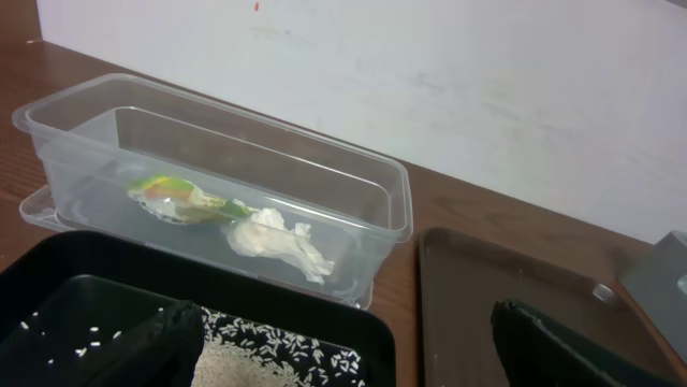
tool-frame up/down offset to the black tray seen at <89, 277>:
down: 0.11 m
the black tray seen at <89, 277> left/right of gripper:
left
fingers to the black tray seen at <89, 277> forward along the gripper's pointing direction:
0.14 m
